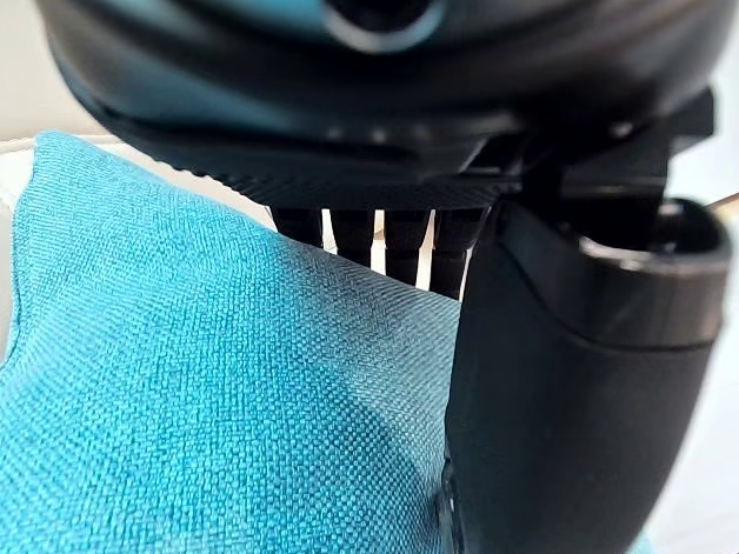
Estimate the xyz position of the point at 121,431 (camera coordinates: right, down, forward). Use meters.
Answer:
(-0.053, 0.033, 0.076)

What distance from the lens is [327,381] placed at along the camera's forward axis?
0.08 meters

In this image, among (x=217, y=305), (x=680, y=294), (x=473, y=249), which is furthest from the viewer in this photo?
(x=217, y=305)

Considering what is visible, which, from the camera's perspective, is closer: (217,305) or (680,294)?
(680,294)

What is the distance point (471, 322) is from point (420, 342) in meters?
0.04

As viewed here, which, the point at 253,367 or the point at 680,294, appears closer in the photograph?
the point at 680,294

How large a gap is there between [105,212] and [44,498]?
0.08m

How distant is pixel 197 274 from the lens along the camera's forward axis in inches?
3.88

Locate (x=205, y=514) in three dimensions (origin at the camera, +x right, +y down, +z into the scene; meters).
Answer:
(-0.032, 0.046, 0.066)

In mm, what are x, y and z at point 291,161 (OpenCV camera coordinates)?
(-12, -18, 56)

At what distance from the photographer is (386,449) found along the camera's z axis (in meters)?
0.08

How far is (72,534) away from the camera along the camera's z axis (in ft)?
0.21

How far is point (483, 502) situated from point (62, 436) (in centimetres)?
8.8

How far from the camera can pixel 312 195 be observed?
7.1cm

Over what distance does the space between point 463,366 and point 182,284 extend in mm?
76

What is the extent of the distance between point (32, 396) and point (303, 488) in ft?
0.23

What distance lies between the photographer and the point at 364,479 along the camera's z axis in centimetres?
7.2

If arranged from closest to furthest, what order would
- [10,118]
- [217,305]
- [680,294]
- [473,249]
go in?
[680,294]
[473,249]
[217,305]
[10,118]

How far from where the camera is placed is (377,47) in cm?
3.9

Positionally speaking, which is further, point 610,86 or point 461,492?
point 461,492

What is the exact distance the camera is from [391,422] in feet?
0.27

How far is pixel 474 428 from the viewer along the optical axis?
0.06m

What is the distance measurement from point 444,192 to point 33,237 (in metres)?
0.13
